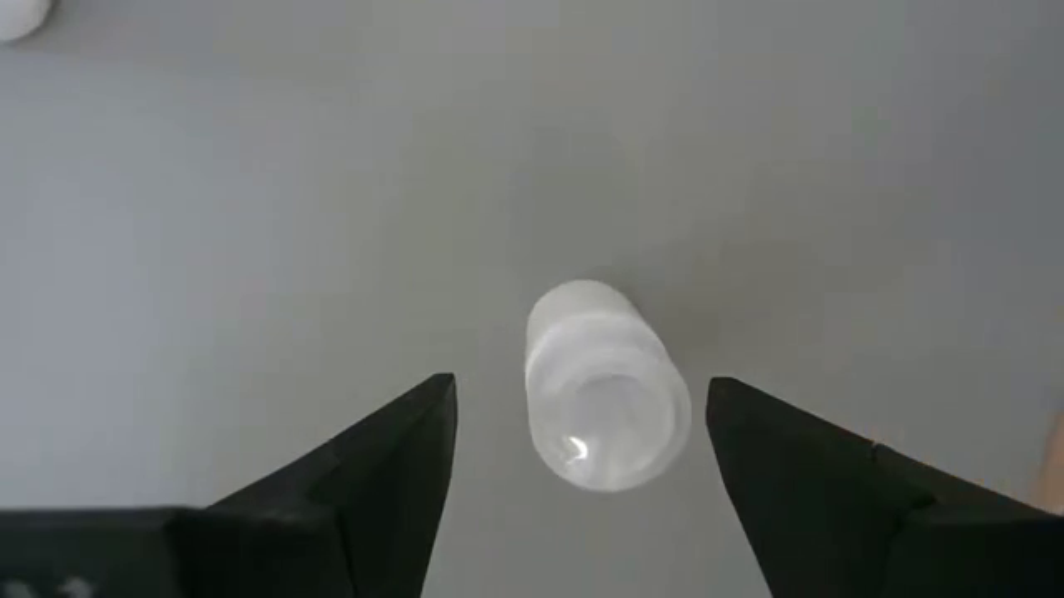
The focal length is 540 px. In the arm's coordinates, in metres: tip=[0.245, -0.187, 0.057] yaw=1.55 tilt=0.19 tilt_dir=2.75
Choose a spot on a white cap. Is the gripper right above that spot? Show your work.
White cap: at (607, 391)
Where the gripper would land: (586, 397)
Error right in the image: about 0.004 m
Error up in the image: about 0.002 m
Image right, in the arm's axes = (cos(yaw), sin(yaw)) = (cos(1.55), sin(1.55)) = (0.021, 1.000)
Image up, in the arm's axes = (-sin(yaw), cos(yaw)) = (-1.000, 0.021)
Move = error right * image right + error up * image up = 0.004 * (0.021, 1.000) + 0.002 * (-1.000, 0.021) = (-0.002, 0.004) m
Target = tip + move = (0.245, -0.187) + (-0.002, 0.004) = (0.243, -0.183) m
Length of the move = sqrt((-0.002)^2 + 0.004^2) = 0.004 m
Lined up (within 0.02 m)? 0.004 < 0.02, so yes
